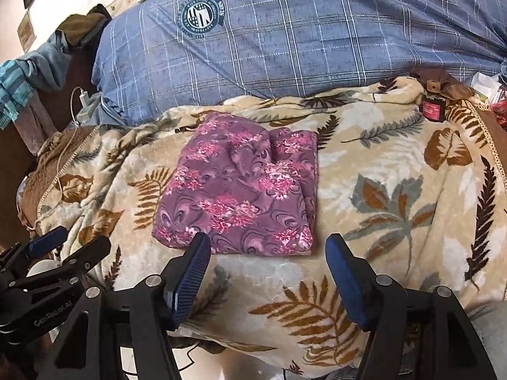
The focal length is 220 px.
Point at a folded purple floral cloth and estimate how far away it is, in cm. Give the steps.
Pixel: (246, 191)
Opposite edges: (169, 180), (316, 189)
Apparent span = sqrt((316 - 169)^2 + (189 - 180)^2) = 147 px
Physical span ≈ 20.1 cm
Depth = focal length * physical span / apparent span = 220 * 20.1 / 147 = 30.1 cm
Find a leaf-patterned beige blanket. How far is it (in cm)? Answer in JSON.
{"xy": [388, 161], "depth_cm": 30.9}
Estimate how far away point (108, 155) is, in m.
0.492
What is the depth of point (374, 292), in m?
0.064
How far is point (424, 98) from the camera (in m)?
0.380
